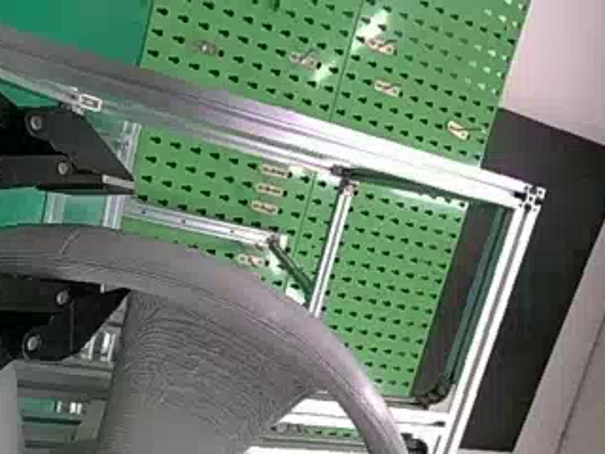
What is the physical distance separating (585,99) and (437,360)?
1.035m

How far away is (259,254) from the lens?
1.119 meters

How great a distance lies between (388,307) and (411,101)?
0.612m

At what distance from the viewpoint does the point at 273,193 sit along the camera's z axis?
1.113 metres

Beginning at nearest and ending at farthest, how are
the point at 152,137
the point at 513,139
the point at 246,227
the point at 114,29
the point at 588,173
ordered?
the point at 114,29 → the point at 152,137 → the point at 246,227 → the point at 513,139 → the point at 588,173

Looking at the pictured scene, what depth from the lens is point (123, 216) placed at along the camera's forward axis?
101.9 cm

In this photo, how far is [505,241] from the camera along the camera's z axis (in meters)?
0.315

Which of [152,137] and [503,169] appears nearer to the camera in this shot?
[152,137]

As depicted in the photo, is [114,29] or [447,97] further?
[447,97]

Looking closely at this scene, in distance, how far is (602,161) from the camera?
1.454m

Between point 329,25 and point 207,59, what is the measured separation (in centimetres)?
33.9

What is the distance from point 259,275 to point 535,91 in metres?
1.097

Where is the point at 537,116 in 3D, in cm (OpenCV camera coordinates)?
(79.5, -37.3, 138.5)

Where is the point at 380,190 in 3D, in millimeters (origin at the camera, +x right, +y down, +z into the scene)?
(227, -106, 1187)

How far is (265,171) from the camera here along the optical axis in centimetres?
110.0

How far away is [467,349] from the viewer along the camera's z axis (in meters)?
0.324

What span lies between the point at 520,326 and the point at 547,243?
31.3 centimetres

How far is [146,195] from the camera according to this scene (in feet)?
3.385

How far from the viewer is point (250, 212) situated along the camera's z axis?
1105 mm

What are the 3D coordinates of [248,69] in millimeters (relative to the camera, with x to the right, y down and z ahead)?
(-139, -407, 1050)

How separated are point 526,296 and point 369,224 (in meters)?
0.707

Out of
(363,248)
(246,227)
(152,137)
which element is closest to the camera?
(152,137)

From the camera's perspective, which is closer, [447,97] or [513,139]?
[447,97]
